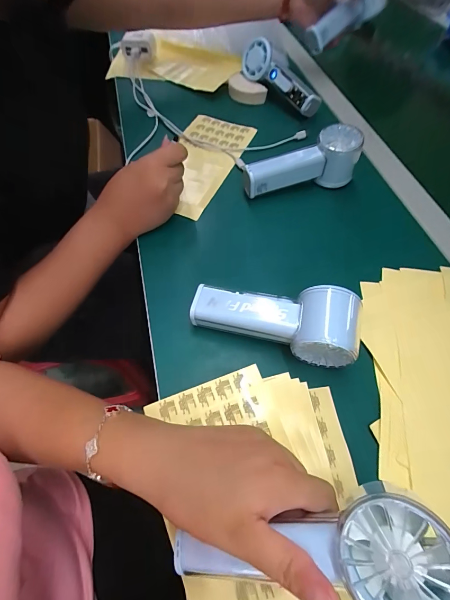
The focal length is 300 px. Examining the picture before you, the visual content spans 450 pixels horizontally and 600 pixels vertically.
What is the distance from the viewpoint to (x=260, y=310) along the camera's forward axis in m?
0.278

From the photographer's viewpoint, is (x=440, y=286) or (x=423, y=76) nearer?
(x=440, y=286)

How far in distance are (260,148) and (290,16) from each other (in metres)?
0.261

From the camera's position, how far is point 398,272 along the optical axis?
0.344 metres

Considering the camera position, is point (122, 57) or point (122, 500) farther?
point (122, 57)

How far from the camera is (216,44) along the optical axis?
0.581 meters

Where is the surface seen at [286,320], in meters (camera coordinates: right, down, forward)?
(0.055, 0.019, 0.272)

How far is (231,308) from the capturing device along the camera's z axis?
284mm

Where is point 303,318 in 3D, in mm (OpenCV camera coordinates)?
(69, 16, 266)

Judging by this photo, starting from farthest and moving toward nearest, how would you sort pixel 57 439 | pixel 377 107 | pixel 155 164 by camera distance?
pixel 377 107 > pixel 155 164 > pixel 57 439

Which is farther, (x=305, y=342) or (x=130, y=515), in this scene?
(x=130, y=515)

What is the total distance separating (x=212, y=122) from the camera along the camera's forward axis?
0.490m

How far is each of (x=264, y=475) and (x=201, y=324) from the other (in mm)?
147

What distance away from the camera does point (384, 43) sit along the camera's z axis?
0.972 m

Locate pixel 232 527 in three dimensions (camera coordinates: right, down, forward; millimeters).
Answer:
(4, 121, 160)

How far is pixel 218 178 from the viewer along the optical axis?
0.418m

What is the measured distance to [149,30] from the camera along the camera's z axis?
1.724 feet

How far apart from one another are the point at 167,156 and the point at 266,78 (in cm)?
30.9

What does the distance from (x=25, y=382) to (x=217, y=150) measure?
39.1 centimetres

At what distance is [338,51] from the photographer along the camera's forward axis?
71.7cm

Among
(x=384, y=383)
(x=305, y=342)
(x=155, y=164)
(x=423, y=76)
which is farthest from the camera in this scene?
(x=423, y=76)

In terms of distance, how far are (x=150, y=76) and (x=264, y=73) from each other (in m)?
0.237

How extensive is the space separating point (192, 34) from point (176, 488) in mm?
693
